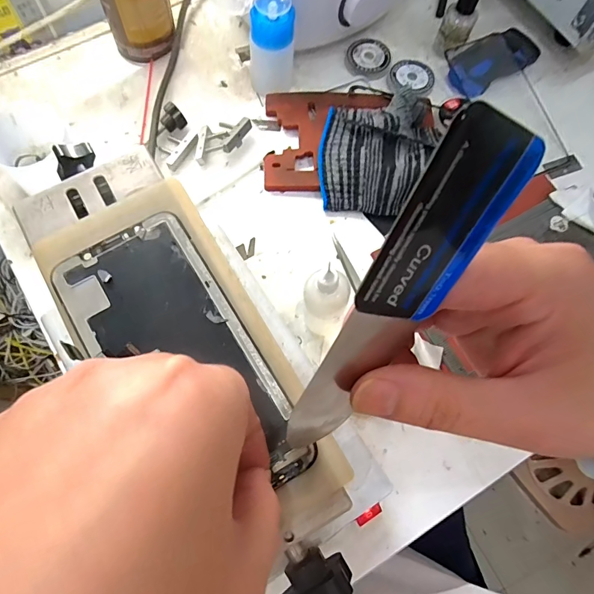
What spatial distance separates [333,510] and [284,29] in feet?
1.32

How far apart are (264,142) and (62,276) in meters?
0.28

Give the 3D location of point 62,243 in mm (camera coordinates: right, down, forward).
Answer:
(-114, -25, 183)

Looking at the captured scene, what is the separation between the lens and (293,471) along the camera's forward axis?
15.1 cm

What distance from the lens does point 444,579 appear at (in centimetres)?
29.3

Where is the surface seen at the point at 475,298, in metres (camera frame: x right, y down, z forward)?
(0.056, 0.002, 0.126)

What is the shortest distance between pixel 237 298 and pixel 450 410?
0.333 feet

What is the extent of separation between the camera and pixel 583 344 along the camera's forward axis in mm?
122

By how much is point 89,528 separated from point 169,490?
1.4cm

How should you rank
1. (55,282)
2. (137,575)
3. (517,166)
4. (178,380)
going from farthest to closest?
(55,282), (517,166), (178,380), (137,575)

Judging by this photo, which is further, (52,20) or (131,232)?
(52,20)

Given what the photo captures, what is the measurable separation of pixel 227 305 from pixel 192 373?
0.09m

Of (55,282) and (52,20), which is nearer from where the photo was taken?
(55,282)

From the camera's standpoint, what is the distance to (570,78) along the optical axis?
457 millimetres

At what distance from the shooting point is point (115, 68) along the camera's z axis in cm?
42.9

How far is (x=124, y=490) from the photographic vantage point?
62mm

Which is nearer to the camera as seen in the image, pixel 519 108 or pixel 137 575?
pixel 137 575

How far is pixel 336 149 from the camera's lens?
0.38 m

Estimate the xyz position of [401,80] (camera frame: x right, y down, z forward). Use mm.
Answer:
(106, -217, 438)

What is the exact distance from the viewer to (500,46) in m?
0.45

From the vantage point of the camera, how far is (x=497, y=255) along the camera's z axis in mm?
124

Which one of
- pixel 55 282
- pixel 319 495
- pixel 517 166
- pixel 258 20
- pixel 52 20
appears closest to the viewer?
pixel 517 166
